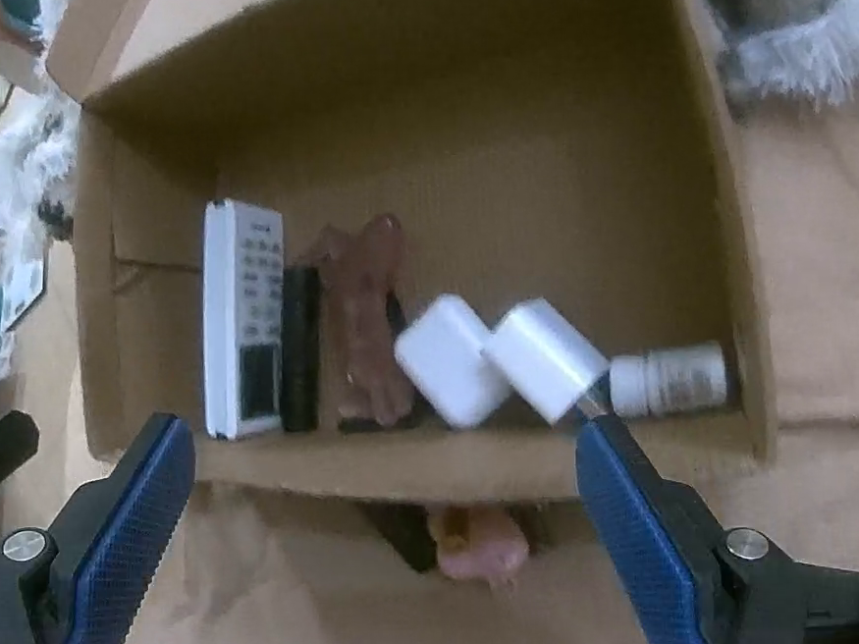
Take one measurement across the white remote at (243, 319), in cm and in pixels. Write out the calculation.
Physical size: about 4.2 cm
Opposite edges: (201, 319), (281, 320)
Size in pixels = sqrt((281 - 201)^2 + (320 - 319)^2) = 80 px
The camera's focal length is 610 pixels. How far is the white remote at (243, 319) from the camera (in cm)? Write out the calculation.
Distance = focal length * physical size / size in pixels = 610 * 4.2 / 80 = 32.0 cm
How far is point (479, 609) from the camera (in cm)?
22.3
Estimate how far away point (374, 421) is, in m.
0.282
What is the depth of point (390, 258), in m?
0.275
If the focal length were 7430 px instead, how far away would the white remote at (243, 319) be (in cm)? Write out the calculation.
Distance = focal length * physical size / size in pixels = 7430 * 4.2 / 80 = 390.1 cm
